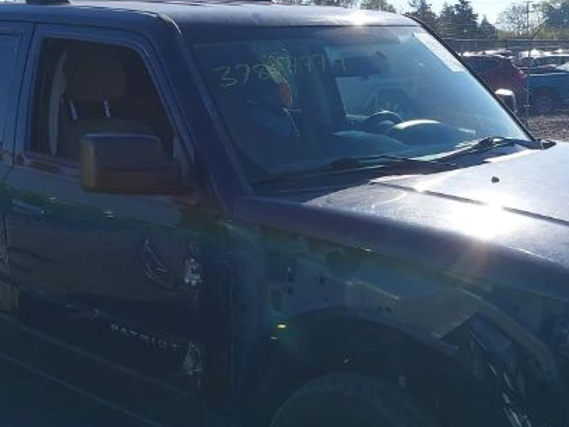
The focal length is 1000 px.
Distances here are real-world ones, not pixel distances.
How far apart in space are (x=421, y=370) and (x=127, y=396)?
1569 millimetres

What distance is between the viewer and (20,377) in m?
6.11

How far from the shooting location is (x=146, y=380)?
13.3 feet

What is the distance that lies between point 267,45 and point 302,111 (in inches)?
14.0

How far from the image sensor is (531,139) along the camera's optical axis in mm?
4743

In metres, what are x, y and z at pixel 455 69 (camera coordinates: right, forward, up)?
(0.85, 4.98, 0.72)

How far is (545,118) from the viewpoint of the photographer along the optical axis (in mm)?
25049

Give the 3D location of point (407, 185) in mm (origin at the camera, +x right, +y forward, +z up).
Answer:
(452, 3644, 103)

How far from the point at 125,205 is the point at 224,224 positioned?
549 millimetres

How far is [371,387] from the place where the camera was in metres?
3.17

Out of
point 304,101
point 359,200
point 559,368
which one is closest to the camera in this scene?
point 559,368

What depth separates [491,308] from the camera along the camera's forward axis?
2881 mm

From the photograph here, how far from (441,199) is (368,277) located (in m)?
0.44

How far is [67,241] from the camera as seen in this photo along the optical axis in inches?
168

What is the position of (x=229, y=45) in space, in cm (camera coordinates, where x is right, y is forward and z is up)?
(-22, 415, 68)

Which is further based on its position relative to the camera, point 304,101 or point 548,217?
point 304,101

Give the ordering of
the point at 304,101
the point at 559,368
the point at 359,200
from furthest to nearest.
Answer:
the point at 304,101 > the point at 359,200 > the point at 559,368

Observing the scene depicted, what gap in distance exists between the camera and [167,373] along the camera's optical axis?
3930mm

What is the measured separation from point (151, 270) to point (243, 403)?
63cm

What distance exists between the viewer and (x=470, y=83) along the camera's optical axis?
16.4 ft

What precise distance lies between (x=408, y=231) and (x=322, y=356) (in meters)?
0.56

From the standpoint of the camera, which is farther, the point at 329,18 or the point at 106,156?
the point at 329,18

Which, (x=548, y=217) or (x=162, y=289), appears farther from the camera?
(x=162, y=289)
